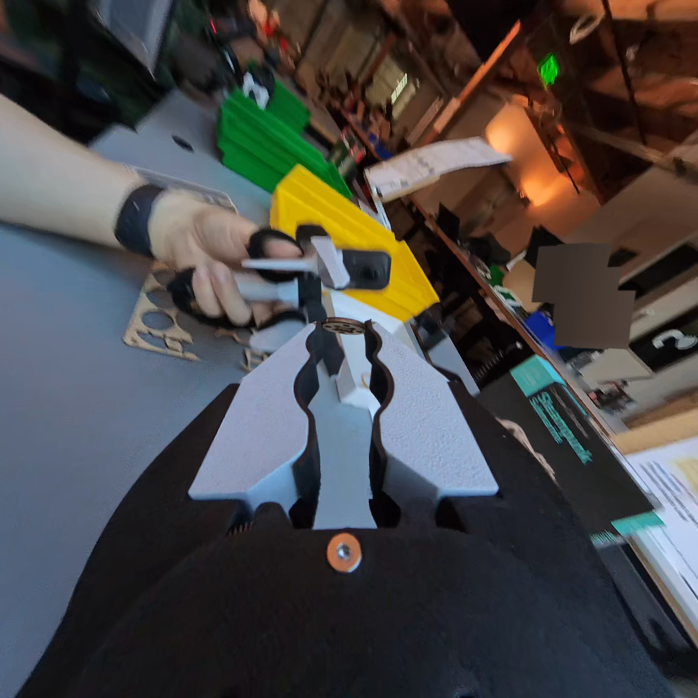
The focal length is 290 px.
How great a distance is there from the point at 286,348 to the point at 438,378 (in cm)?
5.6

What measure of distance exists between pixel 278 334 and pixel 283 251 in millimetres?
61

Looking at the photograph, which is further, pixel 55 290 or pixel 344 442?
pixel 344 442

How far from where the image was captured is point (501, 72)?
494.1cm

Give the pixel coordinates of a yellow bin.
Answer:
(347, 241)

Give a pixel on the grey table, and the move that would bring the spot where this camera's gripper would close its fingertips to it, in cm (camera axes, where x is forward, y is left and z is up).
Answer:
[75, 396], offset (4.2, 18.0, -4.5)

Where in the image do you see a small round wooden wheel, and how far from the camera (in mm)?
(341,327), 141 mm

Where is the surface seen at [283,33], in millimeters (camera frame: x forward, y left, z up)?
(3851, 863, 4143)

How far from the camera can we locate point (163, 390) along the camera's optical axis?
0.23 metres

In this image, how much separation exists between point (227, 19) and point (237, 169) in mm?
590

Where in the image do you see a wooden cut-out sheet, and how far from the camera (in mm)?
(162,332), 262 mm

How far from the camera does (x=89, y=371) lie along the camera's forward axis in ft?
0.69

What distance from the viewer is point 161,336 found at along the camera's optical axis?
0.852ft

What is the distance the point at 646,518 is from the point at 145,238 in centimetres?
51.5

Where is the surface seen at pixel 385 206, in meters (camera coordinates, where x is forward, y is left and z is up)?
(4.707, -0.593, 2.288)

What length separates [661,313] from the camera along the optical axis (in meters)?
3.29

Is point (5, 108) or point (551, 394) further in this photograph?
point (551, 394)

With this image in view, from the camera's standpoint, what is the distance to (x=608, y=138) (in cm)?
422.3

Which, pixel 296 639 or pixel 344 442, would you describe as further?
pixel 344 442

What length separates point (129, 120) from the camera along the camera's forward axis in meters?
0.71

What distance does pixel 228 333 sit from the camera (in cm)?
30.9
